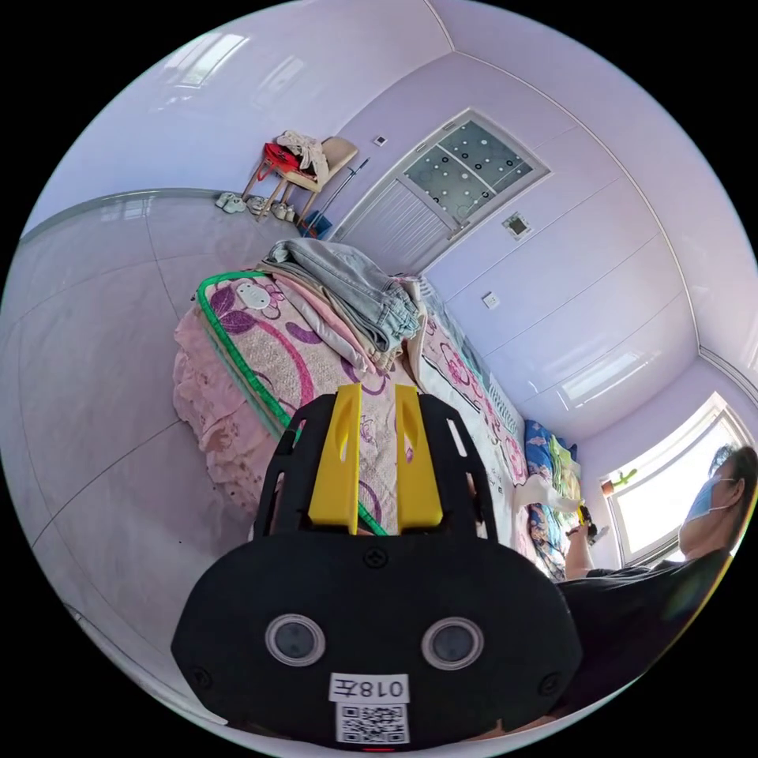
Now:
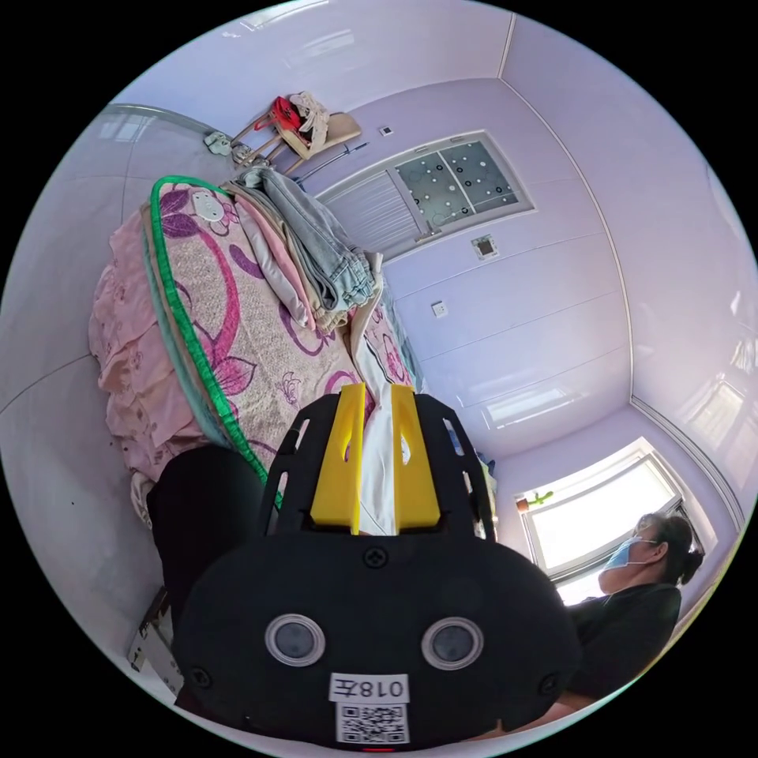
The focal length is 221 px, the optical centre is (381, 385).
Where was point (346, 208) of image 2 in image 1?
[373, 226]
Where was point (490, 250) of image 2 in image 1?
[523, 228]
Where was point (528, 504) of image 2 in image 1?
[613, 485]
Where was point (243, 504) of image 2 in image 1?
hidden
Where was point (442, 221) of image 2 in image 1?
[467, 212]
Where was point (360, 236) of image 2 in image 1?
[395, 249]
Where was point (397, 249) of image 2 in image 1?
[434, 251]
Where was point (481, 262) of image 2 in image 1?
[518, 242]
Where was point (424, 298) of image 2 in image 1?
[473, 293]
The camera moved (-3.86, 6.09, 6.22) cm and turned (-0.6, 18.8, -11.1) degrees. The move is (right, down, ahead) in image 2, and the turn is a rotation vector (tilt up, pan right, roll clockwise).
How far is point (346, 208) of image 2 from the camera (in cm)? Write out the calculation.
Match in image 1: (373, 226)
Lens distortion: too large to triangulate
Estimated depth ≈ 160.0 cm
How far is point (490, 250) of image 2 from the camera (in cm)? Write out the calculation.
Match in image 1: (523, 228)
Lens distortion: too large to triangulate
Estimated depth ≈ 150.9 cm
